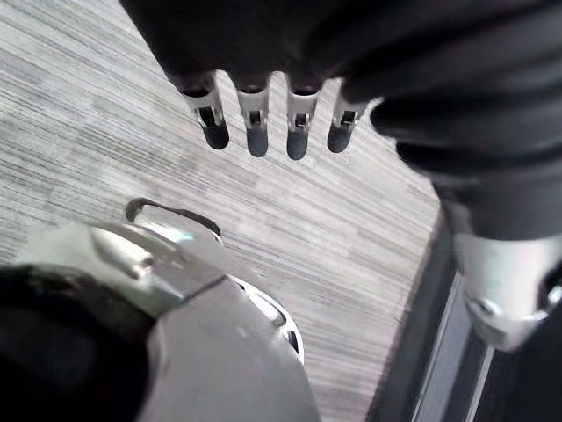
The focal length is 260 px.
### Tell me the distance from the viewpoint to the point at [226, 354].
13.3 centimetres

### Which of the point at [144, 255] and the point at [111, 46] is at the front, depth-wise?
the point at [144, 255]

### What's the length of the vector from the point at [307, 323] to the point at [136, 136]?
55.7 centimetres

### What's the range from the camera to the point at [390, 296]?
75.5 centimetres

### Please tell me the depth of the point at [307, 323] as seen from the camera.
66.6 centimetres

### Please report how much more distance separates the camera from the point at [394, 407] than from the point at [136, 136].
26.5 centimetres

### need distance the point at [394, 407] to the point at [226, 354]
85.2 centimetres

